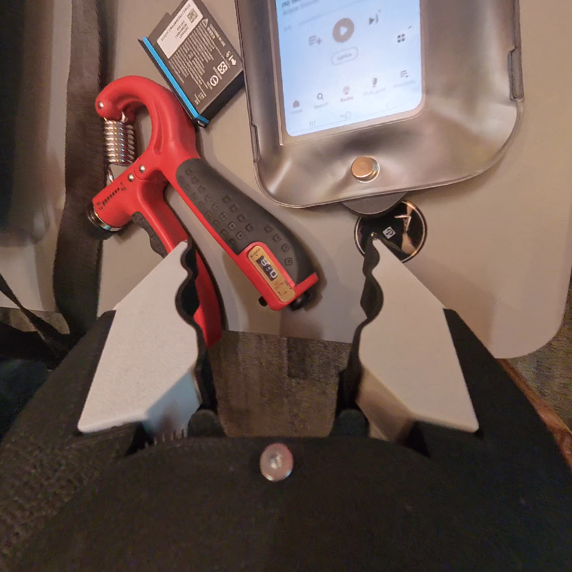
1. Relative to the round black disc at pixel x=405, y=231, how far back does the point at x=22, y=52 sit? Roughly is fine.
About 4 centimeters
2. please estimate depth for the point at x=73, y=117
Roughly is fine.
About 17 centimeters
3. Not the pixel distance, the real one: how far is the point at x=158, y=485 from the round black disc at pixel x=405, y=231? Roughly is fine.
About 13 centimeters
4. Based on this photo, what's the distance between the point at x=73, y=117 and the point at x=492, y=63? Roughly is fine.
About 22 centimeters
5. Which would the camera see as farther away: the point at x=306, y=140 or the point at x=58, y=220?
The point at x=58, y=220
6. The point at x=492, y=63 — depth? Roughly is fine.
About 10 centimeters
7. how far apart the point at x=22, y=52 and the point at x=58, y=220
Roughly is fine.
About 11 centimeters
